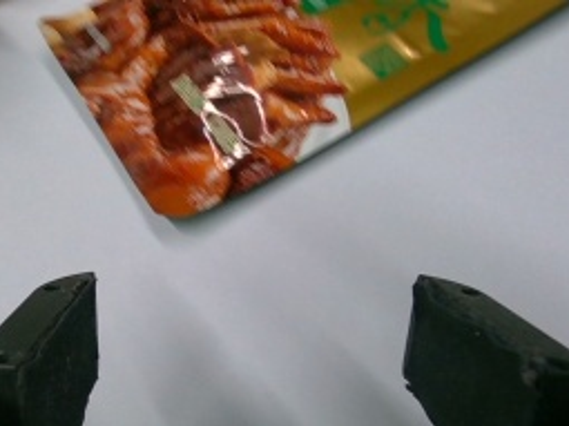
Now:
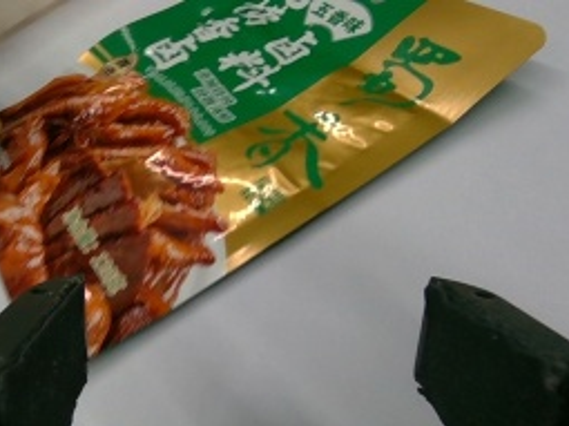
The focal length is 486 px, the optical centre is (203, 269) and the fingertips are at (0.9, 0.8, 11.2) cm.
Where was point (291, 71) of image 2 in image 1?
out of view
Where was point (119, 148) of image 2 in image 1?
[226, 22]
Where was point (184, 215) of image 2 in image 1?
[299, 79]
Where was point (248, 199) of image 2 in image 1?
[368, 64]
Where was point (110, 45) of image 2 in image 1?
out of view
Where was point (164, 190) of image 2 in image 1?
[276, 58]
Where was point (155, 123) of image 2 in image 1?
[263, 0]
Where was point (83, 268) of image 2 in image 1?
[196, 131]
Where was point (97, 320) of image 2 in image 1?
[214, 176]
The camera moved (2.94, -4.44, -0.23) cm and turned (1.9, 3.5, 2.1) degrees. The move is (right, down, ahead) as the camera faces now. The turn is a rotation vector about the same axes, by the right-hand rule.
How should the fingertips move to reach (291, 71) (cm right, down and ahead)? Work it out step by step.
Match in image 1: out of view, so can't triangulate
Depth ≈ 21.8 cm
Right of the camera = (x - centre x) · depth / focal length = (291 - 203) · 21.8 / 486 = 3.9 cm
Down from the camera = (y - centre y) · depth / focal length = (71 - 269) · 21.8 / 486 = -8.9 cm
From the fingertips = (right, down, depth) - fingertips = (3.9, -8.9, 21.8) - (0.9, 0.8, 11.2) = (3.0, -9.7, 10.6) cm
Would closing now pinch that exact spot? no
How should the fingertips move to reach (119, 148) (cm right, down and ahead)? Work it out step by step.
Match in image 1: (226, 22)
Lens distortion: small
Corrected for the turn = (226, 22) rotated by (-1.9, -3.5, -2.1) degrees = (188, 42)
Shift in y = 42 - 148 = -106 px
Pixels from centre = 42 - 269 = -227 px
Depth = (focal length · move down - pixels from centre · move ahead) / shift = (486 · (-4.44) - (-227) · (-0.23)) / (-106) = (-2157.84 - 52.21) / (-106) = -2210.05 / (-106) = 20.8 cm
Right of the camera = (x - centre x) · depth / focal length = (119 - 203) · 20.8 / 486 = -3.6 cm
Down from the camera = (y - centre y) · depth / focal length = (148 - 269) · 20.8 / 486 = -5.2 cm
From the fingertips = (right, down, depth) - fingertips = (-3.6, -5.2, 20.8) - (0.9, 0.8, 11.2) = (-4.5, -6.0, 9.6) cm
Would closing now pinch that exact spot? no
